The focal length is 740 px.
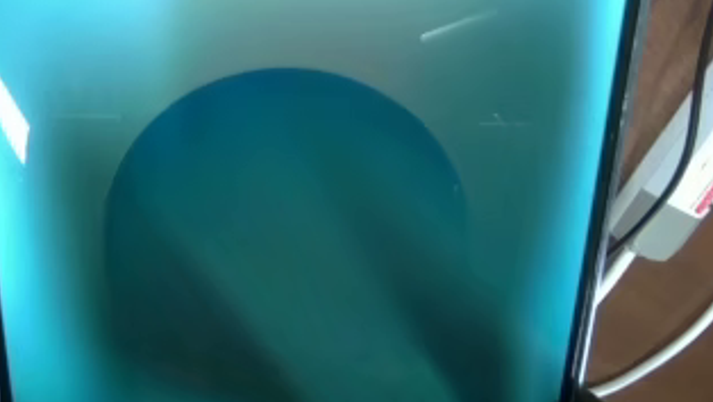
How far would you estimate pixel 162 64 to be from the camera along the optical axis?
7.3cm

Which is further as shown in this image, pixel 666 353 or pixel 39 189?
pixel 666 353

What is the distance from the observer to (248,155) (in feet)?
0.254

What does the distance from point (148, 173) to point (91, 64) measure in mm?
13

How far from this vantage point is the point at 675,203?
0.412 metres

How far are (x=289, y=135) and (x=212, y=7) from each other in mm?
15

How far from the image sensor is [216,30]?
0.072 meters

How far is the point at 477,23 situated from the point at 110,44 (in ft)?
0.121

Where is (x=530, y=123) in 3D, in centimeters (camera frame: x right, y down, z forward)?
(1.8, -0.8, 7.9)

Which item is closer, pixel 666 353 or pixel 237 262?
pixel 237 262

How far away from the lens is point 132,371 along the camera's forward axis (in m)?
0.085

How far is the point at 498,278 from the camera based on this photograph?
8.5 centimetres

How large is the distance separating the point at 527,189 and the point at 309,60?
0.027m

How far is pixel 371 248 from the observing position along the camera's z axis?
0.082m

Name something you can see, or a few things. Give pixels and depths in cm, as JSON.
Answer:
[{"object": "phone", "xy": [291, 196], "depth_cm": 8.0}]

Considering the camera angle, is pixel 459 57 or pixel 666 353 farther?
pixel 666 353

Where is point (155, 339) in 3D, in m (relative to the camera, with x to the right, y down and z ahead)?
(-0.023, 0.016, 0.084)

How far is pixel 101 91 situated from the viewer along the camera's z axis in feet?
0.240
